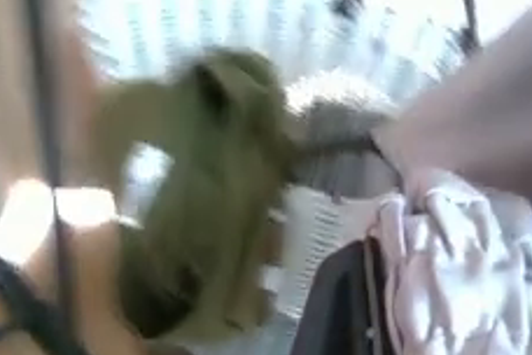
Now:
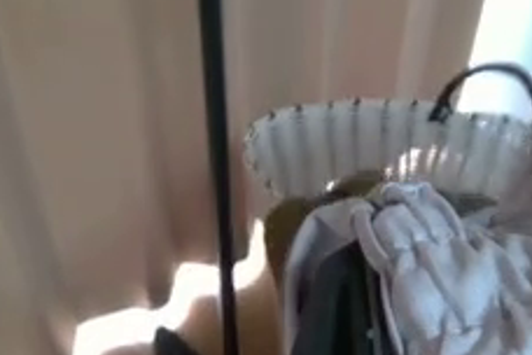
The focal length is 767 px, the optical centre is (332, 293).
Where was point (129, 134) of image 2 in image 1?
out of view
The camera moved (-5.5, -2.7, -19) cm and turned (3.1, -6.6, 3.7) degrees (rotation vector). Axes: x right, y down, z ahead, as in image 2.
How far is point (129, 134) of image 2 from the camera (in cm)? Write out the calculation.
Match in image 1: out of view, so can't triangulate
Estimated depth: about 98.0 cm
